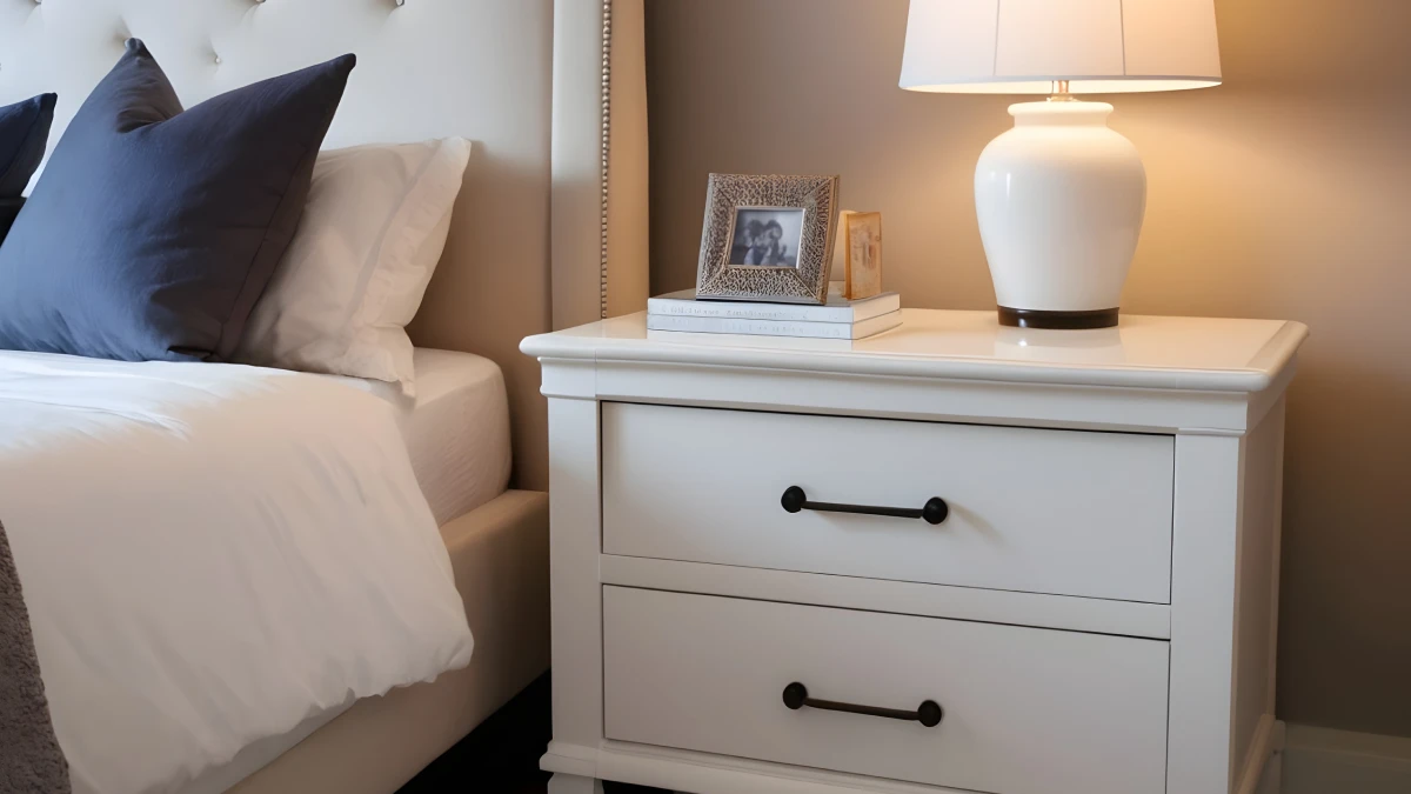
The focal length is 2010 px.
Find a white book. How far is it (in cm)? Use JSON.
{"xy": [774, 325], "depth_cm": 199.7}
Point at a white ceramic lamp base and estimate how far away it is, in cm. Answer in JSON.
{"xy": [1060, 213], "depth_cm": 199.4}
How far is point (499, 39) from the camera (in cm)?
228.8
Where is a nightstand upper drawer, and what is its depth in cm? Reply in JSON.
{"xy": [890, 466], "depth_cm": 191.2}
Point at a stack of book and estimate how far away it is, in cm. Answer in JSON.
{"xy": [776, 315], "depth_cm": 199.6}
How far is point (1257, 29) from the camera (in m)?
2.167
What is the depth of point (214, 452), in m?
1.779
